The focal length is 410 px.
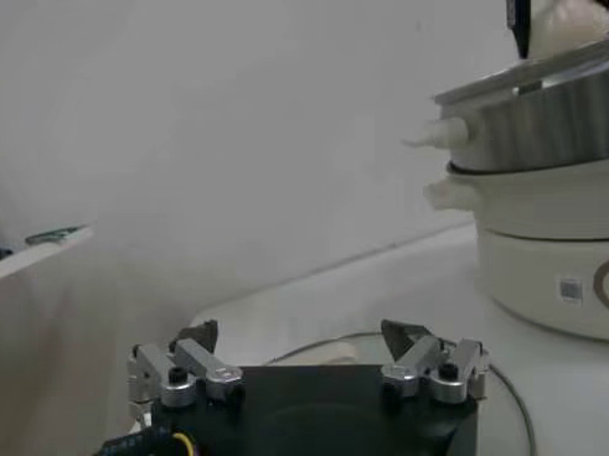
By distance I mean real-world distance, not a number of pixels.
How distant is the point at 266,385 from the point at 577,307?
0.901ft

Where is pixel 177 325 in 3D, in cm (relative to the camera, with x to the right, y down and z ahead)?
(-24.3, 18.6, 76.5)

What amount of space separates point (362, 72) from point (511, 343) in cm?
46.7

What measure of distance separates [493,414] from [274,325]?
328 millimetres

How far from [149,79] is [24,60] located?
0.217 metres

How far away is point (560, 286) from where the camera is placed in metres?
0.330

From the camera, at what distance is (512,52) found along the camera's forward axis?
0.655m

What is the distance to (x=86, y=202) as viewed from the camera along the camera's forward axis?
2.333 ft

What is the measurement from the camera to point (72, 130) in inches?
26.86

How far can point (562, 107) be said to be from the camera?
0.928ft

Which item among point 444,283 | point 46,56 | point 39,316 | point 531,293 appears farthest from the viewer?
point 39,316

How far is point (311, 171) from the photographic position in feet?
2.299

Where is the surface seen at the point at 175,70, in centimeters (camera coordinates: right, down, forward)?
(-21.3, -25.9, 66.1)

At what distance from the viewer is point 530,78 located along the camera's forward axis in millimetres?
291

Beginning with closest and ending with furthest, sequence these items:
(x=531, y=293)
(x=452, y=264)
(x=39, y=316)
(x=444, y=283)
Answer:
(x=531, y=293) → (x=444, y=283) → (x=452, y=264) → (x=39, y=316)

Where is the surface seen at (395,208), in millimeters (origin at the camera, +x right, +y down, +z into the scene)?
(153, -33, 717)

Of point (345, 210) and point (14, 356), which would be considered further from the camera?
point (14, 356)

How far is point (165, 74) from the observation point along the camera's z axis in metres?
0.663

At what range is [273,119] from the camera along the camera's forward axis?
0.681 meters

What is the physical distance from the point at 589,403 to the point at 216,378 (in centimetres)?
26.1

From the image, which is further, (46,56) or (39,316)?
(39,316)

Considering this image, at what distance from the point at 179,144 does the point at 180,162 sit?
31 millimetres

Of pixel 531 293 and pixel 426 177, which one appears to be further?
pixel 426 177
